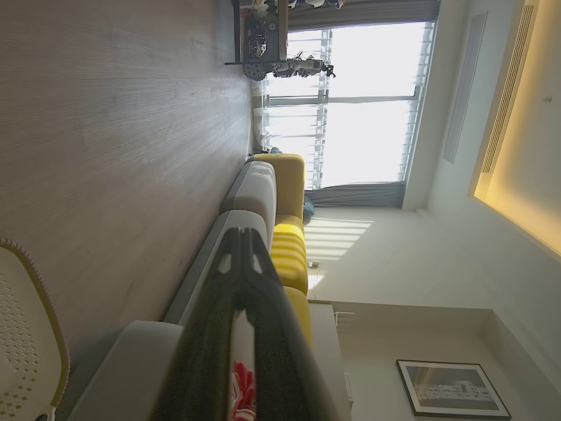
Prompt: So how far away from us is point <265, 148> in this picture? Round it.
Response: 4.0 m

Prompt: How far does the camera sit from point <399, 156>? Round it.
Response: 4.2 m

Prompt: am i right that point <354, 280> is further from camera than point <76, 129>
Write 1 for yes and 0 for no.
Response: 1

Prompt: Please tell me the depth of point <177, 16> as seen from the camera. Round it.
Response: 1.2 m

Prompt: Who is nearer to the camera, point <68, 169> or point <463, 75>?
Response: point <68, 169>

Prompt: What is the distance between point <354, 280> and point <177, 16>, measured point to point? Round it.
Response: 2.5 m

